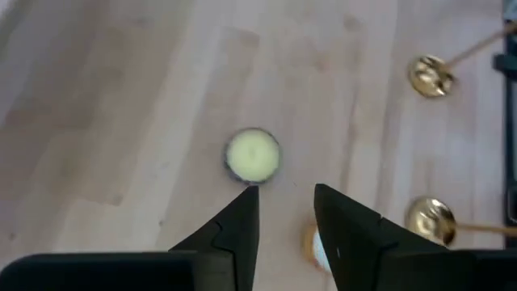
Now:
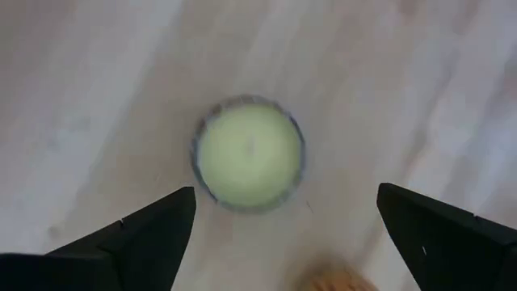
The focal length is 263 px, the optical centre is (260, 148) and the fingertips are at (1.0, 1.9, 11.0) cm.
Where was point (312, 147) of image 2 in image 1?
[285, 147]
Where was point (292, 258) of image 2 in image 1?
[292, 213]
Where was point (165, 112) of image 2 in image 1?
[206, 145]
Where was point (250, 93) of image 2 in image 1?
[247, 126]
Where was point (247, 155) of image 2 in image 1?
[252, 155]
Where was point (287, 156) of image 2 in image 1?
[271, 151]
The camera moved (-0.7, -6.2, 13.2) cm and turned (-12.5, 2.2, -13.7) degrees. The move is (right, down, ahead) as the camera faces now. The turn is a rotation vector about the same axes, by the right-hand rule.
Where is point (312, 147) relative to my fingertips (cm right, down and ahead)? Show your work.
Same point in image 1: (285, 147)
Lens distortion: small
With the camera's turn undone = (285, 147) rotated by (12.5, -2.2, 13.7) degrees = (282, 94)
Shift in y = 94 - 147 = -53 px
Pixels from centre = 94 - 148 = -54 px
Depth = (focal length * move down - pixels from centre * move ahead) / shift = (263 * (-6.2) - (-54) * 13.2) / (-53) = (-1630.6 - (-712.8)) / (-53) = -917.8 / (-53) = 17.3 cm
Right of the camera = (x - centre x) * depth / focal length = (312 - 260) * 17.3 / 263 = 3.4 cm
Down from the camera = (y - centre y) * depth / focal length = (147 - 148) * 17.3 / 263 = -0.1 cm
From the fingertips = (right, down, depth) - fingertips = (3.4, -0.1, 17.3) - (1.0, 1.9, 11.0) = (2.4, -2.0, 6.3) cm
Between the fingers? no
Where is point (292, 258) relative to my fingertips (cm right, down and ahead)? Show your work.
Same point in image 1: (292, 213)
Lens distortion: small
With the camera's turn undone = (292, 213) rotated by (12.5, -2.2, 13.7) degrees = (272, 159)
Shift in y = 159 - 258 = -99 px
Pixels from centre = 159 - 148 = 11 px
Depth = (focal length * move down - pixels from centre * move ahead) / shift = (263 * (-6.2) - 11 * 13.2) / (-99) = (-1630.6 - 145.2) / (-99) = -1775.8 / (-99) = 17.9 cm
Right of the camera = (x - centre x) * depth / focal length = (292 - 260) * 17.9 / 263 = 2.2 cm
Down from the camera = (y - centre y) * depth / focal length = (258 - 148) * 17.9 / 263 = 7.5 cm
From the fingertips = (right, down, depth) - fingertips = (2.2, 7.5, 17.9) - (1.0, 1.9, 11.0) = (1.2, 5.6, 6.9) cm
Between the fingers? no
